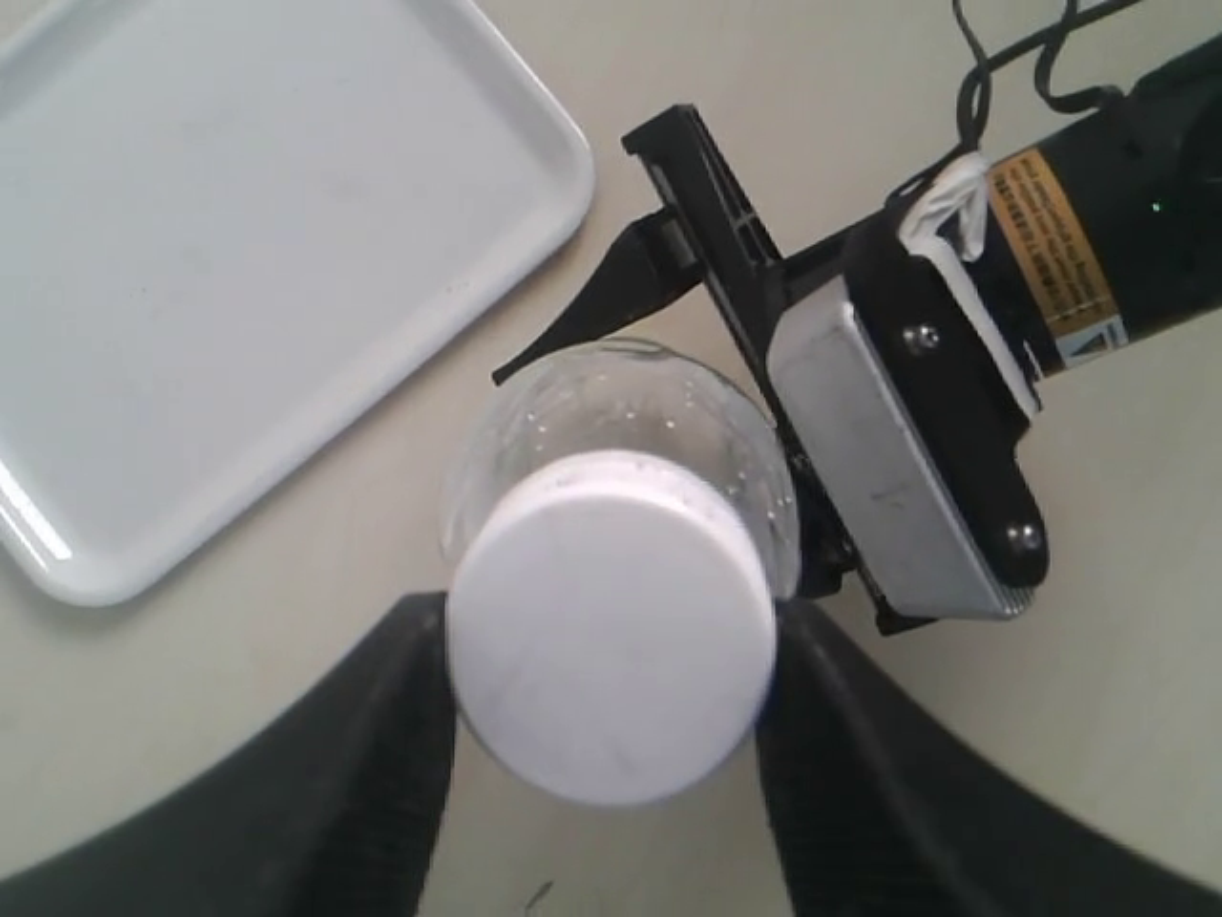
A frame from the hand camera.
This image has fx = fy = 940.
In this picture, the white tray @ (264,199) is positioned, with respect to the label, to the left.
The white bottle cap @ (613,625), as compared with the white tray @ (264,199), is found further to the right in the image.
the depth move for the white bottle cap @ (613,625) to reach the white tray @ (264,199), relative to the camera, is farther
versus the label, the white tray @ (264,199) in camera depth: farther
